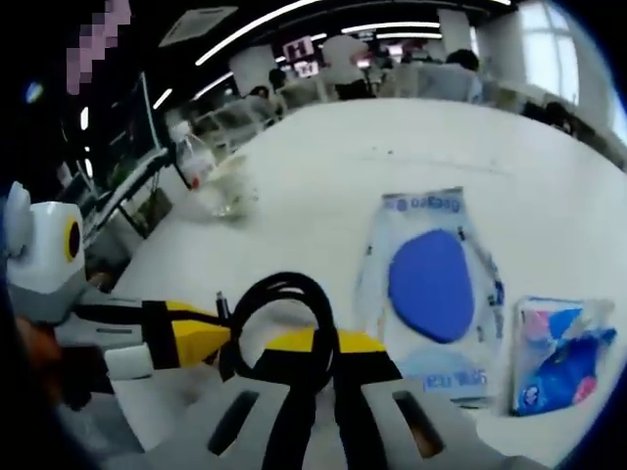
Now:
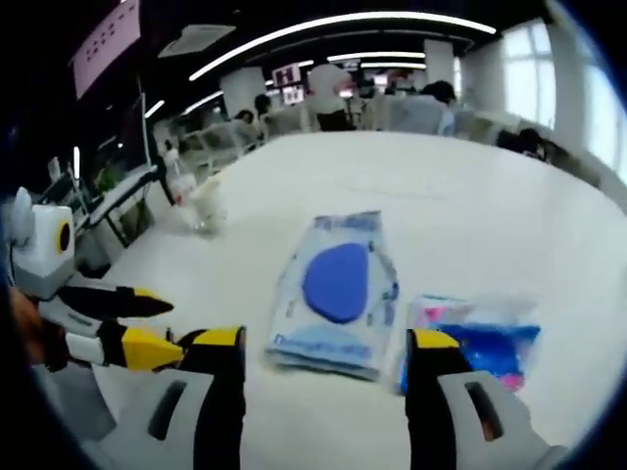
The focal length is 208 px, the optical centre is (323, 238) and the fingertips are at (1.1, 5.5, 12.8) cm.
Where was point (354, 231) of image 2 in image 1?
[436, 214]
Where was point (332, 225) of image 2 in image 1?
[409, 206]
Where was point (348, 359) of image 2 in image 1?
[467, 393]
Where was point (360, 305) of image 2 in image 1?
[467, 316]
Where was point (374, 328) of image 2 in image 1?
[486, 344]
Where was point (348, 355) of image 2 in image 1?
[466, 387]
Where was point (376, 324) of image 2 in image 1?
[488, 339]
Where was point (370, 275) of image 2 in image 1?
[471, 273]
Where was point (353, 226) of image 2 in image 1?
[434, 207]
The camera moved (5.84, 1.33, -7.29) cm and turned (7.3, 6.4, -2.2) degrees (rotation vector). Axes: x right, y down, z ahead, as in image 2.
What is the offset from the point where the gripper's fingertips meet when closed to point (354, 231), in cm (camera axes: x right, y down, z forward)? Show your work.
Match in image 1: (436, 214)
Lens distortion: too large to triangulate
Depth ≈ 28.7 cm
Right of the camera = (x - centre x) × depth / focal length = (354 - 323) × 28.7 / 208 = 4.3 cm
Down from the camera = (y - centre y) × depth / focal length = (231 - 238) × 28.7 / 208 = -1.0 cm
From the fingertips = (right, down, depth) - fingertips = (4.3, -1.0, 28.7) - (1.1, 5.5, 12.8) = (3.2, -6.5, 15.9) cm
If I closed now, would that point be between the fingertips? no
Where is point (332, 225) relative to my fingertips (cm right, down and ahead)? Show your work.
Match in image 1: (409, 206)
Lens distortion: too large to triangulate
Depth ≈ 29.8 cm
Right of the camera = (x - centre x) × depth / focal length = (332 - 323) × 29.8 / 208 = 1.3 cm
Down from the camera = (y - centre y) × depth / focal length = (225 - 238) × 29.8 / 208 = -1.9 cm
From the fingertips = (right, down, depth) - fingertips = (1.3, -1.9, 29.8) - (1.1, 5.5, 12.8) = (0.2, -7.4, 17.0) cm
If I closed now, would that point be between the fingertips? no
